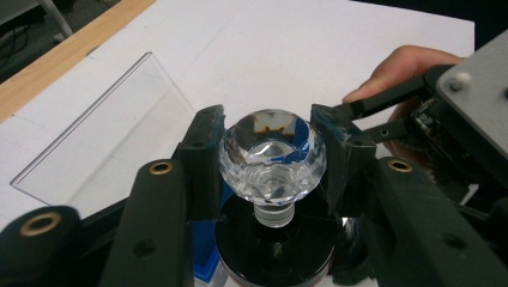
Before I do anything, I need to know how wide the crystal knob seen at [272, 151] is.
3.6 cm
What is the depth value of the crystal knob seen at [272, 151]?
9.3 cm
